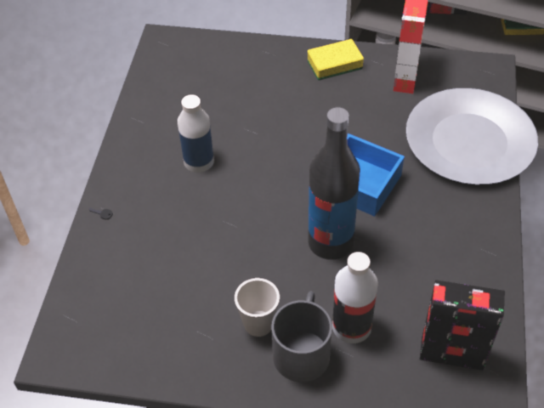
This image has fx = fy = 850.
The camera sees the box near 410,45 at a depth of 1.54 metres.
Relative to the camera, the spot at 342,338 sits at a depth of 1.30 metres.
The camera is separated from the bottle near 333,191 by 1.26 metres.
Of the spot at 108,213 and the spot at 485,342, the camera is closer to the spot at 485,342.
